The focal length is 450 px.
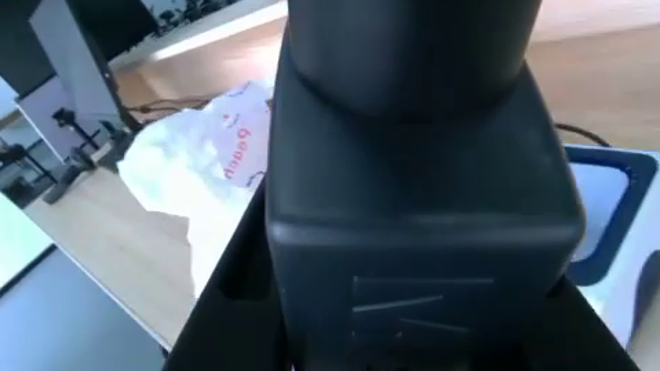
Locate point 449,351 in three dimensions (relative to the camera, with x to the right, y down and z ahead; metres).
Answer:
(0.020, 0.028, 0.076)

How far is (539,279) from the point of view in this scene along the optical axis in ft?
0.198

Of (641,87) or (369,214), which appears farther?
(641,87)

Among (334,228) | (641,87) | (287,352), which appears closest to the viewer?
(334,228)

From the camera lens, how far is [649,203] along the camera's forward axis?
0.219 m

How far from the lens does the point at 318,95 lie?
67 mm

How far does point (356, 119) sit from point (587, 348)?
53 millimetres

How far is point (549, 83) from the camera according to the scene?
0.449 metres

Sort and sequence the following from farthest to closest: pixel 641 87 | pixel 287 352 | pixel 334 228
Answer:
pixel 641 87
pixel 287 352
pixel 334 228

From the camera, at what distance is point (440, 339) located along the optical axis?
2.88 inches

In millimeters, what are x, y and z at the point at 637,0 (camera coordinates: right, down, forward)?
(300, -180, 426)

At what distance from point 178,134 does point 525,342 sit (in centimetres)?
41.7

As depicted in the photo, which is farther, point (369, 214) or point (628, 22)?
point (628, 22)

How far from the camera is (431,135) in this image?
0.203ft

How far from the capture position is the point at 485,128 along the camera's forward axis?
2.46 inches

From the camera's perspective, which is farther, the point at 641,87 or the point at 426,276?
the point at 641,87

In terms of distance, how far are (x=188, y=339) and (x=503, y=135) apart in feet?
0.189

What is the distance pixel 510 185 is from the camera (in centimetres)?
5.7

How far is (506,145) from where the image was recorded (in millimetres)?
61

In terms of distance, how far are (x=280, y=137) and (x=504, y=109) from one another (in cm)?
3.3

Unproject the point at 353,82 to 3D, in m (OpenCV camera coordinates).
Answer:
(0.003, -0.014, 0.061)

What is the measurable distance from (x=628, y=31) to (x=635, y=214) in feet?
1.072
